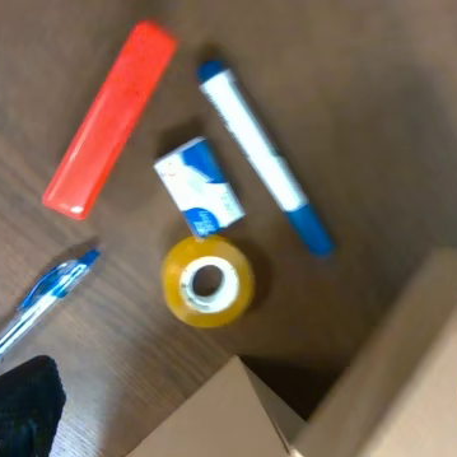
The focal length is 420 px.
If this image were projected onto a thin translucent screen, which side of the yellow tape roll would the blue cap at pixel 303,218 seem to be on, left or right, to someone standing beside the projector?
right
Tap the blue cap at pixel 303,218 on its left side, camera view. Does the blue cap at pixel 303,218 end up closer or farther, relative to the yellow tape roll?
farther
